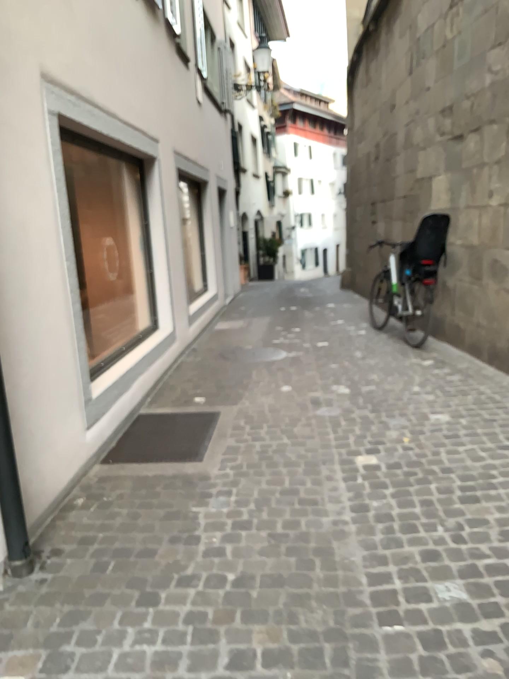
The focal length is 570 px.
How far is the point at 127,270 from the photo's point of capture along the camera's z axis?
4879 millimetres

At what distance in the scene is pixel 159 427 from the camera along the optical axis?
161 inches

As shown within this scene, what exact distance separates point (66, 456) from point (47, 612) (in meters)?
1.04

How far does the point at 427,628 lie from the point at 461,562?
1.35ft

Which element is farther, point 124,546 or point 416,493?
point 416,493

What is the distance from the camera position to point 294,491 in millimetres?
3023

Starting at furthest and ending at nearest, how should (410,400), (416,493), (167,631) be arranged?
(410,400) > (416,493) > (167,631)

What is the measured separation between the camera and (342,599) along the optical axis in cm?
216

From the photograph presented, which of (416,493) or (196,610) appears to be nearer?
(196,610)

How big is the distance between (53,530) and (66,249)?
1.53 metres

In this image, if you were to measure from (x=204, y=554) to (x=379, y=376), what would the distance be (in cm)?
282

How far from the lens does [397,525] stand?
260 centimetres

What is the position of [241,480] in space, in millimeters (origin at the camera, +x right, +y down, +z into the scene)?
(-80, 796, 3191)

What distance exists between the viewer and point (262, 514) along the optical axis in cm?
280

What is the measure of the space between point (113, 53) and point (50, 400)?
2891mm

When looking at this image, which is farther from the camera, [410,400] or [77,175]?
[410,400]

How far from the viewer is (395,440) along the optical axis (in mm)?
3543

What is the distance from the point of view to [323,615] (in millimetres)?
2080

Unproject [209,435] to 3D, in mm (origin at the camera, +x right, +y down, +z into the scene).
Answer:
(-314, 664, 3893)

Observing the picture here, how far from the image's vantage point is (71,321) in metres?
3.27

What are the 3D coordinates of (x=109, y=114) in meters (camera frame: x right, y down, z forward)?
(-1.08, -1.65, 4.22)

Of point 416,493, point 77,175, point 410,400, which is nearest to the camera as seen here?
point 416,493

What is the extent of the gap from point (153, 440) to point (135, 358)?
44.1 inches
